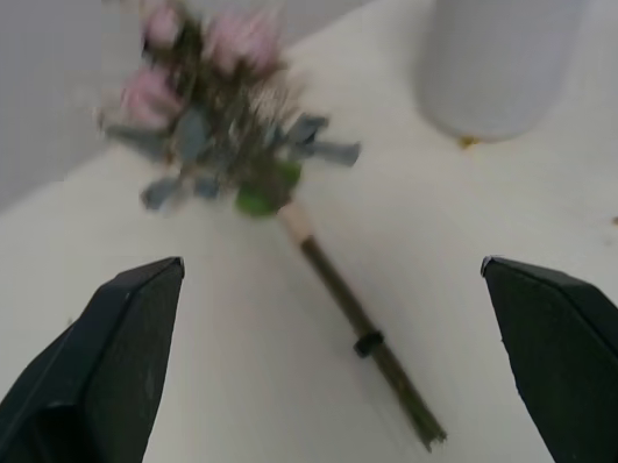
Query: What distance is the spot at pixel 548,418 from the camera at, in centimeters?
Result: Estimated at 8cm.
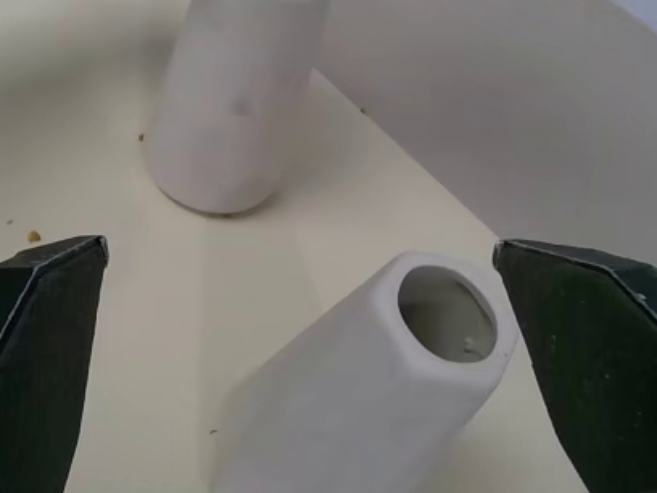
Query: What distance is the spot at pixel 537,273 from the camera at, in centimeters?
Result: Estimated at 10cm.
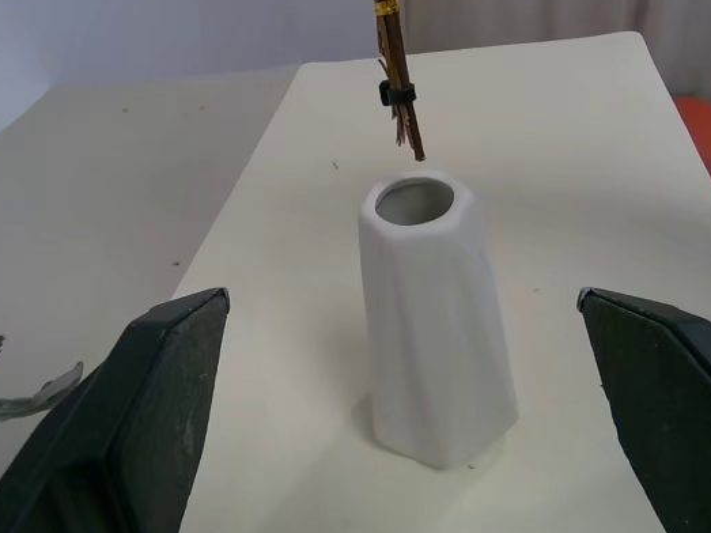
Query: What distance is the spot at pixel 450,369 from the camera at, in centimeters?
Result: Estimated at 23cm.
